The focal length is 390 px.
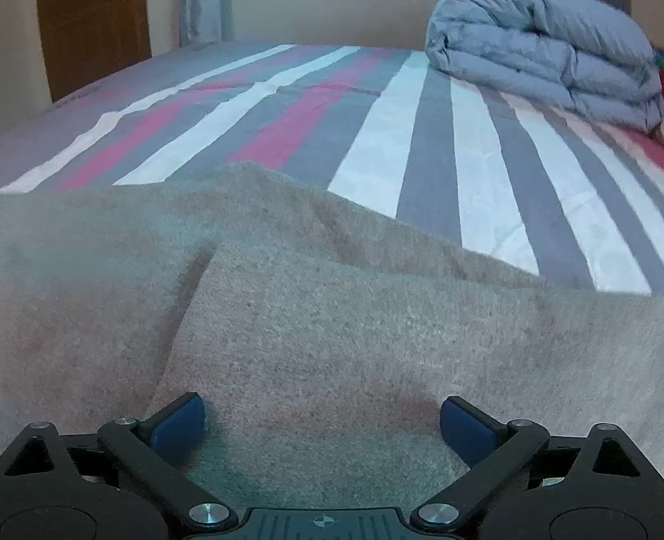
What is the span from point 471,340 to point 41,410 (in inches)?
7.74

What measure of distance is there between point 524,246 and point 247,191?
0.191 metres

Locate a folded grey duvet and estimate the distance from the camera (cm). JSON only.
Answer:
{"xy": [543, 50], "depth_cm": 63.0}

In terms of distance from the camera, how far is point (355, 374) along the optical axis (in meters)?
0.140

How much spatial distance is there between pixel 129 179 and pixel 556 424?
347mm

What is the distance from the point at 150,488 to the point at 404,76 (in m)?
0.765

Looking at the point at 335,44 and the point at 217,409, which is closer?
the point at 217,409

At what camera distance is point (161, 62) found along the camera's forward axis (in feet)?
2.987

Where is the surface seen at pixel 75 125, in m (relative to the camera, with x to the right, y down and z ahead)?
(-0.389, -0.232, 0.474)

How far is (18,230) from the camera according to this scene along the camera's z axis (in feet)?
0.764

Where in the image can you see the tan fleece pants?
[324,322]

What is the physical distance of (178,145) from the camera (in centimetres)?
36.0

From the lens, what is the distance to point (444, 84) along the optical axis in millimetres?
648

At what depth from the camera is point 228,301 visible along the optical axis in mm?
173

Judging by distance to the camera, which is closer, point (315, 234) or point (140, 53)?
point (315, 234)

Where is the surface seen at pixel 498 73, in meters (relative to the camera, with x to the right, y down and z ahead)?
(0.340, -0.410, 0.675)

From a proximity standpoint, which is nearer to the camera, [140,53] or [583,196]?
[583,196]

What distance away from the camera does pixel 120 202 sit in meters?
0.254

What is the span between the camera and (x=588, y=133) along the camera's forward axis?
51.8cm

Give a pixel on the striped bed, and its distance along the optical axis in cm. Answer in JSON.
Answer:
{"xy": [429, 153], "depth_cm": 35.5}
